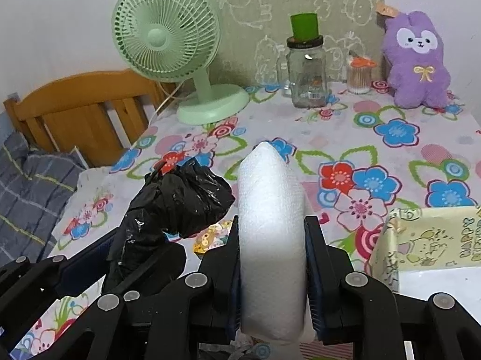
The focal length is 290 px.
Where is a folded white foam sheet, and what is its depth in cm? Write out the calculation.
Location: (272, 206)
Edges: (239, 243), (305, 241)
Span in pixels = sqrt((305 - 239)**2 + (243 - 241)**2) = 66 px
True span ~ 2.2 cm
Distance from the camera = focal length * true span / span in pixels = 290 * 2.2 / 66 = 9.7 cm
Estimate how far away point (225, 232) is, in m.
0.324
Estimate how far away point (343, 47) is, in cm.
63.6
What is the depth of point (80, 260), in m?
0.109
